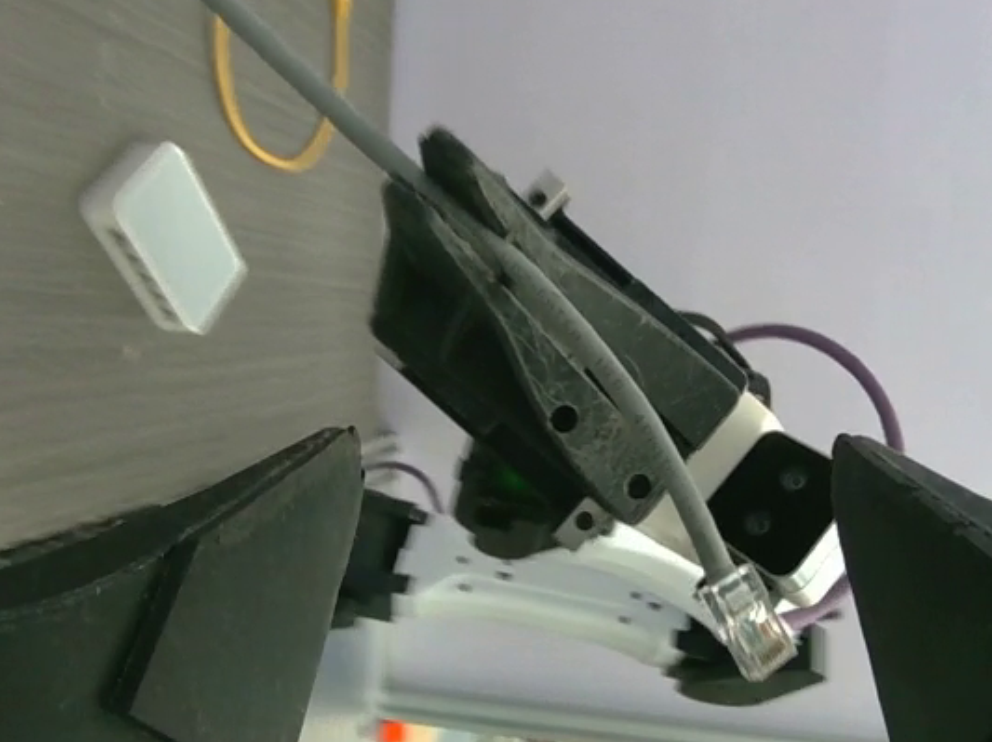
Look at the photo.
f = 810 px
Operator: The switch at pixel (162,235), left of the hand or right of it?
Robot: Left.
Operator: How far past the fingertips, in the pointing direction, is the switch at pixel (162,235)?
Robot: 28 cm.
